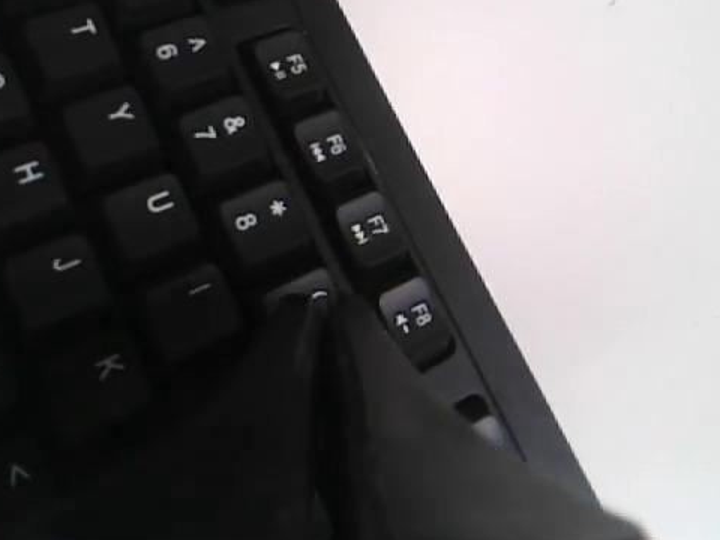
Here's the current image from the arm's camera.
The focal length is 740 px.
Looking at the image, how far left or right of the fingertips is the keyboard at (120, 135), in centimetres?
Roughly 3.8 cm to the left for the keyboard at (120, 135).
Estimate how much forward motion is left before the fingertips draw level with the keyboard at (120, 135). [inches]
Approximately 1.4 in.
